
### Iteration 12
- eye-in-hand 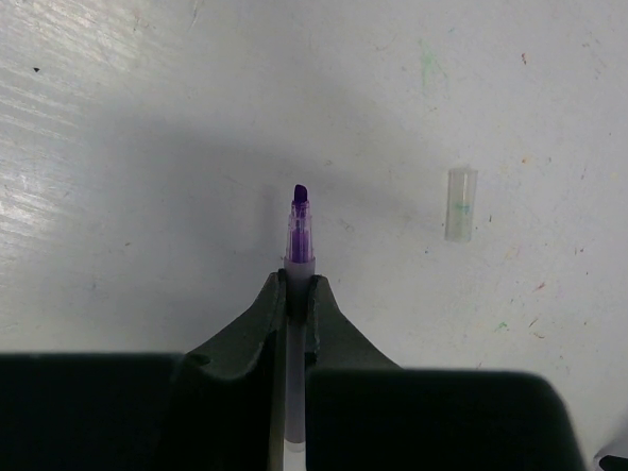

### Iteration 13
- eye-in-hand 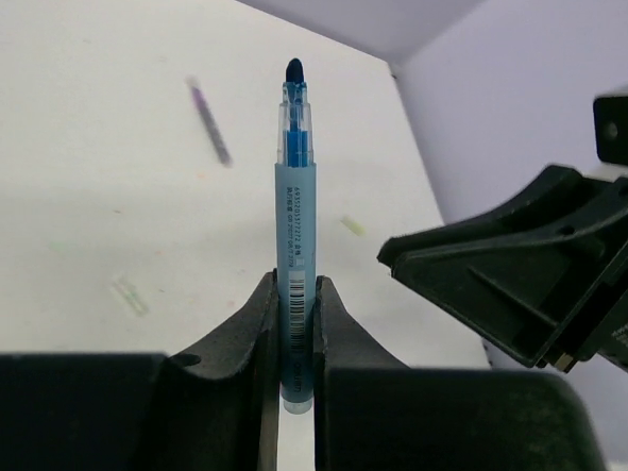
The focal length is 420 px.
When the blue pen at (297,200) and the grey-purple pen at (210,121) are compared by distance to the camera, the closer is the blue pen.
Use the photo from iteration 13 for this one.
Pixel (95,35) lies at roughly 0.452 m from the camera.
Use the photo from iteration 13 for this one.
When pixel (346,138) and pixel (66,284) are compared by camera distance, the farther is pixel (346,138).
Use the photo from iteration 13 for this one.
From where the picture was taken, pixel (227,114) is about 0.541 m away.
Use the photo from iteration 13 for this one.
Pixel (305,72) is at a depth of 0.680 m.
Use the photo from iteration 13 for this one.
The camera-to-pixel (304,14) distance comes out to 0.703 m.
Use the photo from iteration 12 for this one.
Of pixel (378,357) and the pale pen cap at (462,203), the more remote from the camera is the pale pen cap at (462,203).
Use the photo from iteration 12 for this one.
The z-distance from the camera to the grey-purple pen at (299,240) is 0.140 m.
